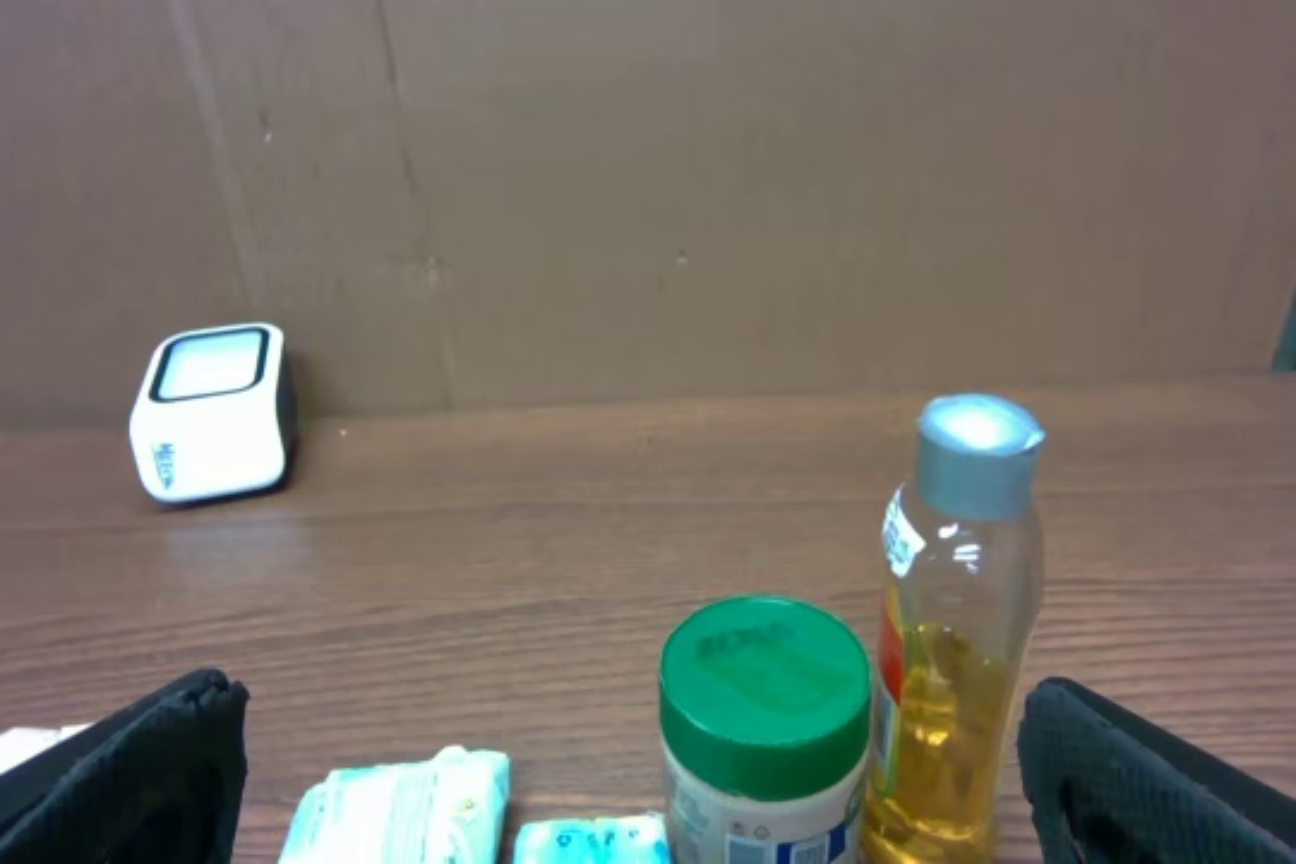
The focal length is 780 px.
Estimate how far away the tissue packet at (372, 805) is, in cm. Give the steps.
Physical size ~ 7.0 cm
Edges: (298, 805), (505, 805)
Apparent size = 505 - 298 = 207 px
Distance = focal length * physical size / apparent size = 780 * 7.0 / 207 = 26.4 cm
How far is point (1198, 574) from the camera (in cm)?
39.5
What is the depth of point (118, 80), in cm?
54.1
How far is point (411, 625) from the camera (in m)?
0.398
